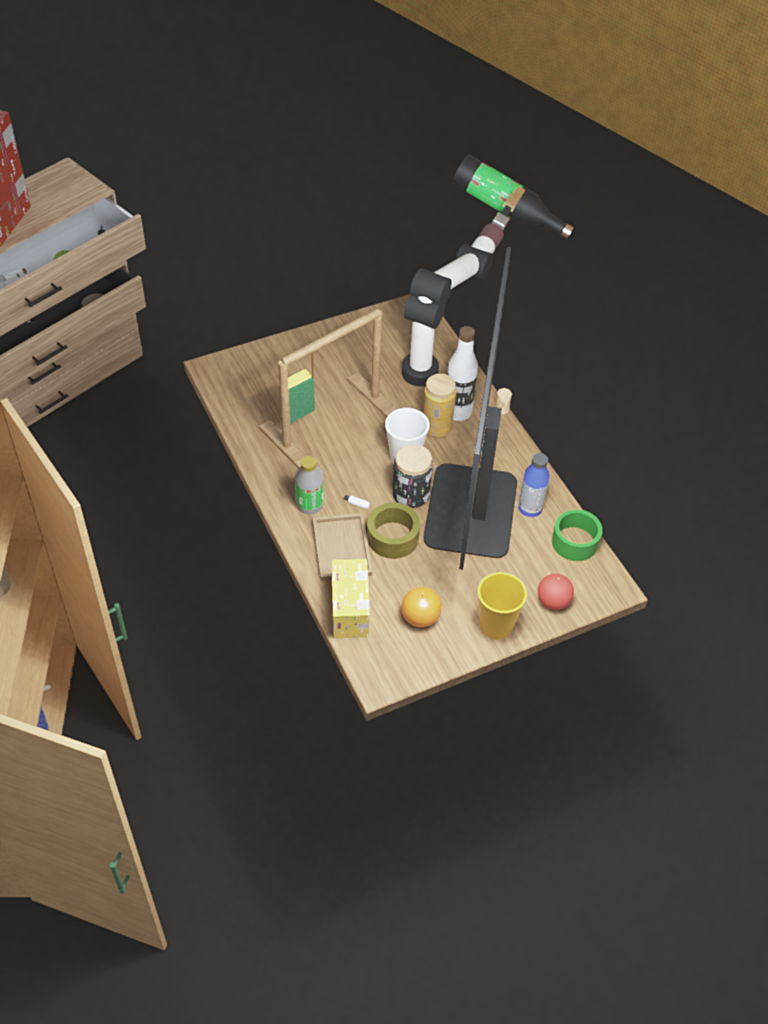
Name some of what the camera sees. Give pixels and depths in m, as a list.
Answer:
- sponge [301,395]: 2.465 m
- jar [439,404]: 2.501 m

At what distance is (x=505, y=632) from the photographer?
2257 millimetres

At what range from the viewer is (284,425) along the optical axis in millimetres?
2485

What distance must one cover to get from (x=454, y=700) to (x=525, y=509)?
92.1cm

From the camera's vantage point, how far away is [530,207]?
9.363 ft

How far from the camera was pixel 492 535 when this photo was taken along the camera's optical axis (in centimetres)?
241.6

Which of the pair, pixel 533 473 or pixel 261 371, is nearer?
pixel 533 473

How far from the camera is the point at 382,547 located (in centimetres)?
236.5

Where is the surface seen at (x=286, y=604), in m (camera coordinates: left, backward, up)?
(0.269, -3.384, -0.255)

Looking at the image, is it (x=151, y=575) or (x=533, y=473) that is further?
(x=151, y=575)

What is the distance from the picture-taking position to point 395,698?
7.202 feet

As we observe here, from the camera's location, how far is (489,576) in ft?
7.319

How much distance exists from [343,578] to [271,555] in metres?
1.250

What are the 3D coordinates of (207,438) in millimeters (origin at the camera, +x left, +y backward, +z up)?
(540, -3752, 225)

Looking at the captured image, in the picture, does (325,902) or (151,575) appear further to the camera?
(151,575)

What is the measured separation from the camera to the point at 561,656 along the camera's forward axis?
330.7 cm

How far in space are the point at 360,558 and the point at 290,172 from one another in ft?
8.547

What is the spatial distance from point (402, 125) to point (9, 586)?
2759mm
